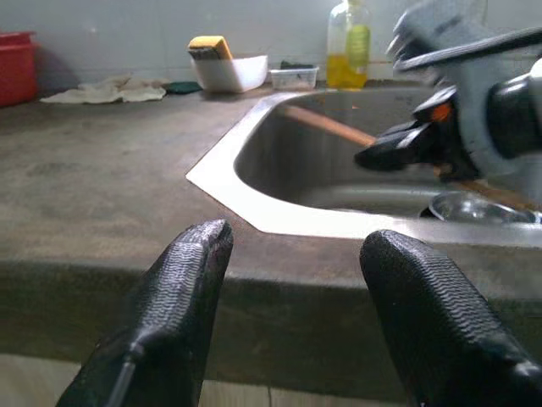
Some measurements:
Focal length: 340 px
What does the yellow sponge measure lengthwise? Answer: 6.5 cm.
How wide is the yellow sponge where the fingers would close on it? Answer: 3.4 cm.
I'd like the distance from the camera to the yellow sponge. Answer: 52.1 cm.
